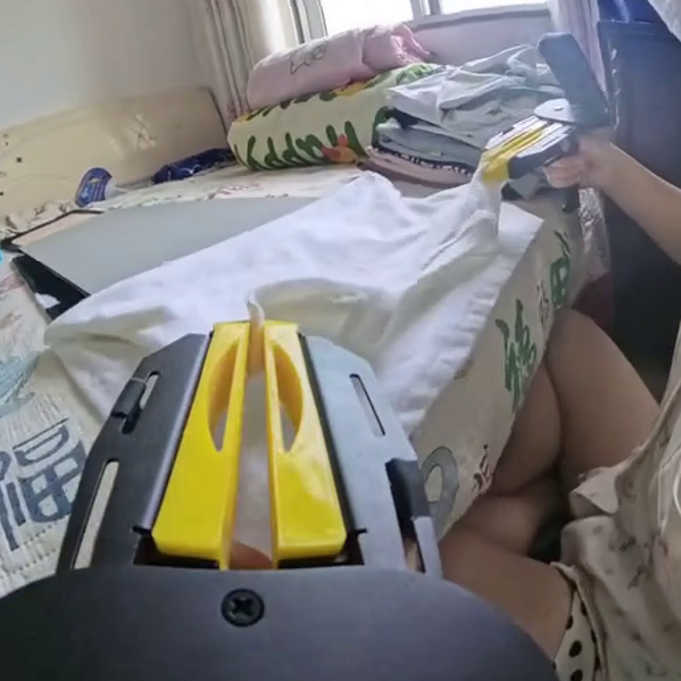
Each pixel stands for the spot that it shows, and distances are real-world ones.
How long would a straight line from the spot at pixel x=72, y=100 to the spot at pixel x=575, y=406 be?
4.27 m
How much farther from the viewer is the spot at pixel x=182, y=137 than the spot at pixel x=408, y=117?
2.23 m
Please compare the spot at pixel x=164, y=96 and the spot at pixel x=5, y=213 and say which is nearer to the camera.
the spot at pixel x=5, y=213
